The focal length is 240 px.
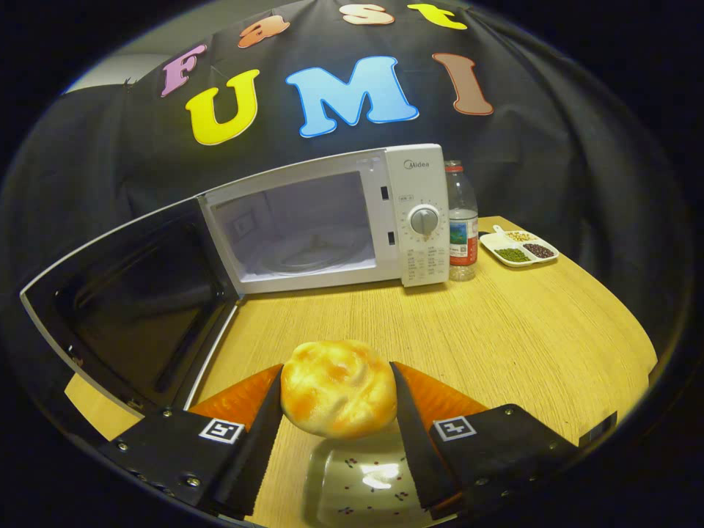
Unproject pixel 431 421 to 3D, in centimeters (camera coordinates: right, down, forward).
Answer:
(3.3, 7.1, 7.2)

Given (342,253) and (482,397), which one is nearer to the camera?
(482,397)

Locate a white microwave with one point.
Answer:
(333, 220)

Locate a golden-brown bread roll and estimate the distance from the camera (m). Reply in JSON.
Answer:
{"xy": [338, 388], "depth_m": 0.104}

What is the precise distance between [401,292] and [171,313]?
1.119 ft

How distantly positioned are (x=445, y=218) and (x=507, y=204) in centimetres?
47.1

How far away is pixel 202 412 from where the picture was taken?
6.8 centimetres

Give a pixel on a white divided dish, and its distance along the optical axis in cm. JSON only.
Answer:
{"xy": [518, 247], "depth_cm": 41.1}

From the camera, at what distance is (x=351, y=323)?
0.331 metres

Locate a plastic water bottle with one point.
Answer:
(462,220)

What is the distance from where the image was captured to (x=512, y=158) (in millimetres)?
526

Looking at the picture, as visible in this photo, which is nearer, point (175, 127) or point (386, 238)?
point (386, 238)

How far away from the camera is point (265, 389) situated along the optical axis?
10.3cm

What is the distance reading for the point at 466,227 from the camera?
0.331 m

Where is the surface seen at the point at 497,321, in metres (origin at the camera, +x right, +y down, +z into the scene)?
(0.196, 0.085, 0.270)

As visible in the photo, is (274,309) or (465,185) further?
(274,309)

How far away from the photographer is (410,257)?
1.126 feet

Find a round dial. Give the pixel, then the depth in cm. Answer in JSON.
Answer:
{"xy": [424, 220], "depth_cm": 30.7}

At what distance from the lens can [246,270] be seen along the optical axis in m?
0.435

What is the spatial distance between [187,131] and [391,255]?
0.859 meters

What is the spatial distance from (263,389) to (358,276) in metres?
0.301

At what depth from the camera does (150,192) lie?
660 millimetres

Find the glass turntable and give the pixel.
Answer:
[311,253]
